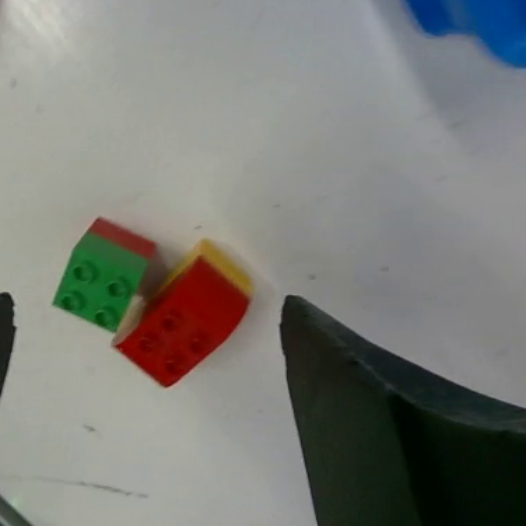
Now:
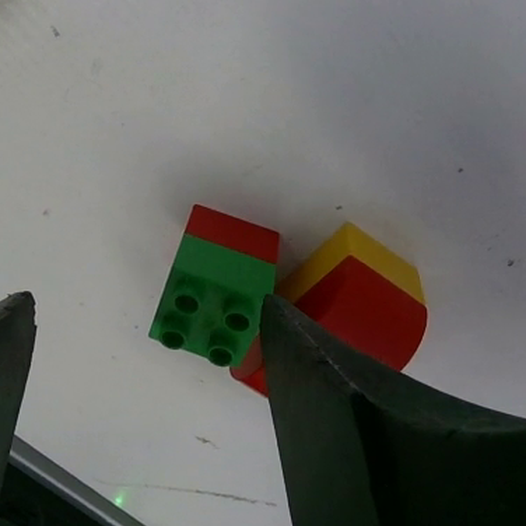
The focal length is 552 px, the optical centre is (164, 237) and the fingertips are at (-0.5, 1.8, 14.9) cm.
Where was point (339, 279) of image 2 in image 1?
[191, 275]
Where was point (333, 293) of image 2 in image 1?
[186, 285]
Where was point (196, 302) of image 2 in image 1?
[91, 280]
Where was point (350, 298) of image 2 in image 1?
[196, 290]
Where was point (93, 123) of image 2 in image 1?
[30, 150]
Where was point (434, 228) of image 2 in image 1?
[260, 247]
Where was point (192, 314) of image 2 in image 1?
[86, 285]
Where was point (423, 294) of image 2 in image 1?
[249, 291]
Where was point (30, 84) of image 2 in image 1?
out of view
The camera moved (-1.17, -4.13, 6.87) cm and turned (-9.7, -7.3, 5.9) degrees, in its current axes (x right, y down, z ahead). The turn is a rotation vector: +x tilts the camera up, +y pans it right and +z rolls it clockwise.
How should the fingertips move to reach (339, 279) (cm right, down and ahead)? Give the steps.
Match in image 1: (191, 275)
Lens distortion: small
With the camera's turn undone = (191, 275) rotated by (9.7, 7.3, -5.9) degrees = (262, 174)
Disparity in y = 174 - 279 = -105 px
Pixels from centre = 174 - 237 = -63 px
Depth = (focal length * move down - pixels from centre * move ahead) / disparity = (552 * (-4.13) - (-63) * 6.87) / (-105) = (-2279.76 - (-432.81)) / (-105) = -1846.95 / (-105) = 17.6 cm
Right of the camera = (x - centre x) * depth / focal length = (339 - 164) * 17.6 / 552 = 5.6 cm
Down from the camera = (y - centre y) * depth / focal length = (279 - 237) * 17.6 / 552 = 1.3 cm
Offset = (right, down, depth) - fingertips = (5.6, 1.3, 17.6) - (-0.5, 1.8, 14.9) = (6.1, -0.5, 2.7) cm
Would the fingertips close on that exact spot? no
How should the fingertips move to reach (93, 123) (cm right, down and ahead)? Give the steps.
Match in image 1: (30, 150)
Lens distortion: small
With the camera's turn undone = (30, 150) rotated by (9.7, 7.3, -5.9) degrees = (86, 65)
Disparity in y = 65 - 123 = -58 px
Pixels from centre = 65 - 237 = -172 px
Depth = (focal length * move down - pixels from centre * move ahead) / disparity = (552 * (-4.13) - (-172) * 6.87) / (-58) = (-2279.76 - (-1181.64)) / (-58) = -1098.12 / (-58) = 18.9 cm
Right of the camera = (x - centre x) * depth / focal length = (93 - 164) * 18.9 / 552 = -2.4 cm
Down from the camera = (y - centre y) * depth / focal length = (123 - 237) * 18.9 / 552 = -3.9 cm
Offset = (right, down, depth) - fingertips = (-2.4, -3.9, 18.9) - (-0.5, 1.8, 14.9) = (-1.9, -5.7, 4.0) cm
Would the fingertips close on that exact spot? no
